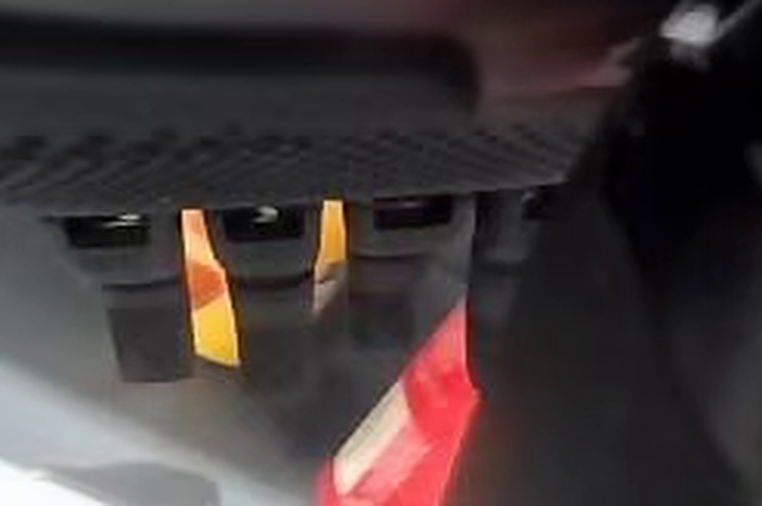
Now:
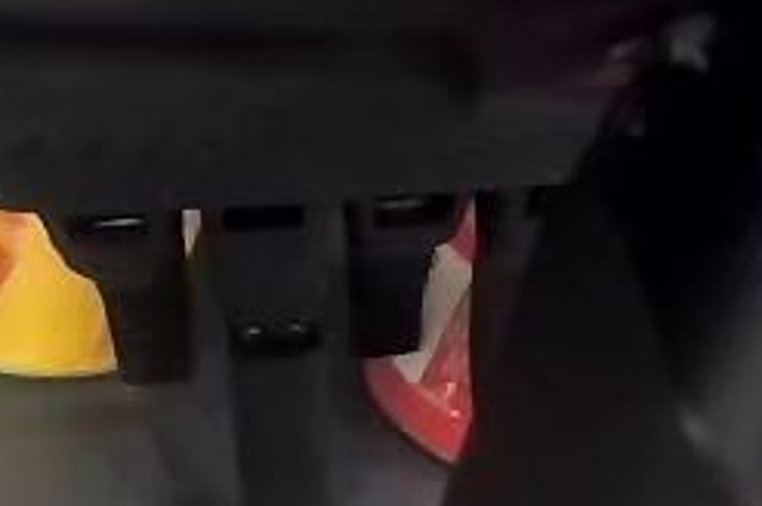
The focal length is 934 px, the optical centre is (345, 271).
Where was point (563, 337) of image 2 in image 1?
on the gripper
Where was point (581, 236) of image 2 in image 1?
on the gripper
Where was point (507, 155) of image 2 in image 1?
on the gripper
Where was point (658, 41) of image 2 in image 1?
on the gripper
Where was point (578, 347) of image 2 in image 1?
on the gripper
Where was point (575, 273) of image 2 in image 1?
on the gripper
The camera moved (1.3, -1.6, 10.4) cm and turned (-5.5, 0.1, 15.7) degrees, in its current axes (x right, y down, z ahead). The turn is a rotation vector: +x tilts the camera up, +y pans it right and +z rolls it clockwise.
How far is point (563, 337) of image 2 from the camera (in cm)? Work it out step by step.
In image 1: it moves with the camera, so can't triangulate
Depth by eye ≈ 6.6 cm
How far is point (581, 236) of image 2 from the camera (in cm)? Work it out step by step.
In image 1: it moves with the camera, so can't triangulate
Depth by eye ≈ 6.5 cm
